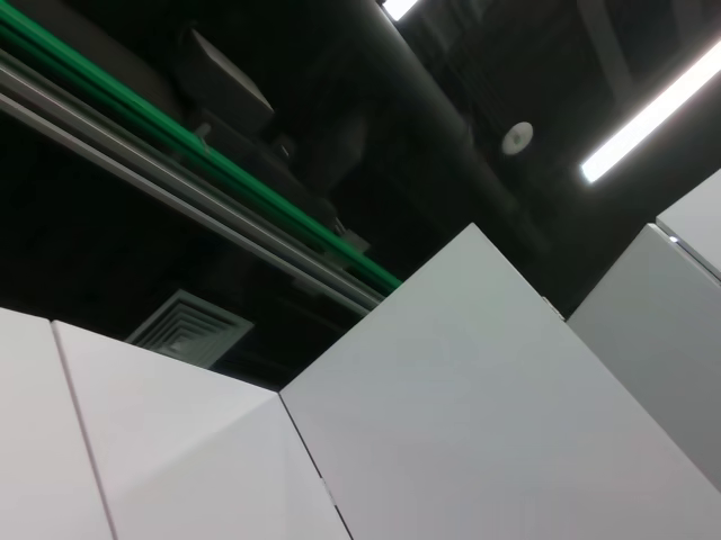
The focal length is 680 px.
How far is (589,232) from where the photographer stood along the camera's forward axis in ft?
16.853

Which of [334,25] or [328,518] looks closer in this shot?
[328,518]

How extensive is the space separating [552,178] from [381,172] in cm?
168.3

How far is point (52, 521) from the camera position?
0.545 m

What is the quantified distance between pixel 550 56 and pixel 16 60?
280.9 cm

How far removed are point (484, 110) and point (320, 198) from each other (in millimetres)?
1333

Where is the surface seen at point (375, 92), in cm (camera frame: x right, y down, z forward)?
(9.7, -78.3, 296.2)

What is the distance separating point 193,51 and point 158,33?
16.7 cm

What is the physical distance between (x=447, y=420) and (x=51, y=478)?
0.498 metres

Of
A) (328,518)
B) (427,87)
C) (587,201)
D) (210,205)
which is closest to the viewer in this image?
(328,518)

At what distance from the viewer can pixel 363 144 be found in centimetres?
292.4

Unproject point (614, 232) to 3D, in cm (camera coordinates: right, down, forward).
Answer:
(190.5, -30.6, 503.9)

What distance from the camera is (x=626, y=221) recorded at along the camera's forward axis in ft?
16.409

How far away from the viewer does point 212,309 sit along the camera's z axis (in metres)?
3.083

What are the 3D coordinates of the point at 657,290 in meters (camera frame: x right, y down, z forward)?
(0.606, 0.033, 1.380)

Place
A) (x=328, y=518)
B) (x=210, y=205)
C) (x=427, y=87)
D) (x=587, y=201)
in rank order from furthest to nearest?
(x=587, y=201) → (x=427, y=87) → (x=210, y=205) → (x=328, y=518)

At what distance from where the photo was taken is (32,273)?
8.254 feet

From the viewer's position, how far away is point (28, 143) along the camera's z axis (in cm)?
218.9

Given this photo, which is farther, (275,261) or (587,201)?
(587,201)

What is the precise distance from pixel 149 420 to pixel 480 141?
354.8 cm

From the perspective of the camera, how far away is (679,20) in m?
3.982

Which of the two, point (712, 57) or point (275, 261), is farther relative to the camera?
point (712, 57)

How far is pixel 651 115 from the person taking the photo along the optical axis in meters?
3.806
